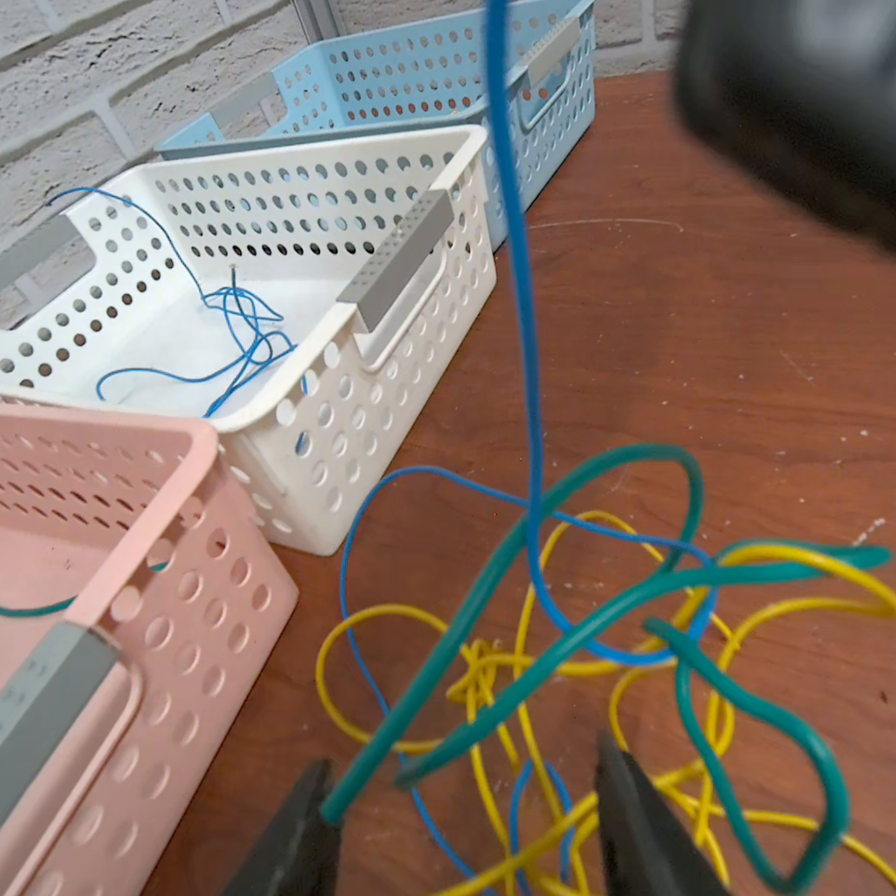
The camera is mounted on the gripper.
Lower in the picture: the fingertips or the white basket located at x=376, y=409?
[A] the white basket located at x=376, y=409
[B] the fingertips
B
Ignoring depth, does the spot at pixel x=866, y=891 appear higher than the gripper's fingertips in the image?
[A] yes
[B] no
B
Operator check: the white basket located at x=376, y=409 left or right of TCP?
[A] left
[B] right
A
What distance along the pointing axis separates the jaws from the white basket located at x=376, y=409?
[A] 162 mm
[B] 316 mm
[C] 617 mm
A
